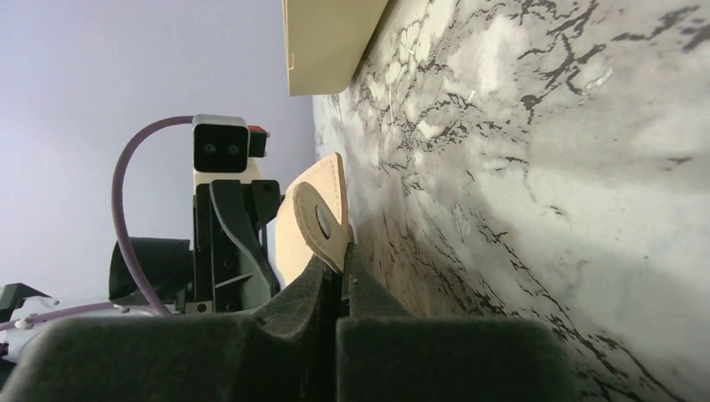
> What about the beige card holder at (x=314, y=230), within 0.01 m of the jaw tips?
no
